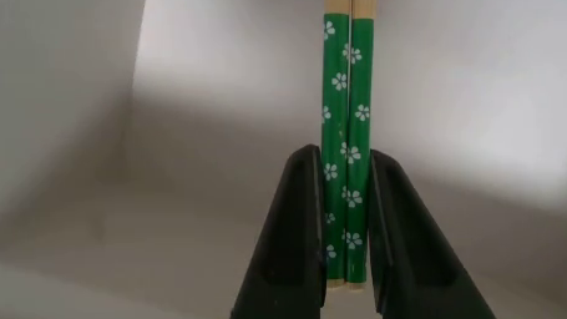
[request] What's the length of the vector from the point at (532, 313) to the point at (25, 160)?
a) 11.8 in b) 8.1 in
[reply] a) 11.8 in
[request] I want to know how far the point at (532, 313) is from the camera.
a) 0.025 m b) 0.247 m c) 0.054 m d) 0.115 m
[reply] b) 0.247 m
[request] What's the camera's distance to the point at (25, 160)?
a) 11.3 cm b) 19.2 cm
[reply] b) 19.2 cm
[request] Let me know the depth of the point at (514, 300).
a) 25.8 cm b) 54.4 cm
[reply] a) 25.8 cm
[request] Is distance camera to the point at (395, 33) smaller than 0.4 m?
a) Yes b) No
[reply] a) Yes
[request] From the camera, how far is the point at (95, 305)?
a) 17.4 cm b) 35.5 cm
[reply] a) 17.4 cm
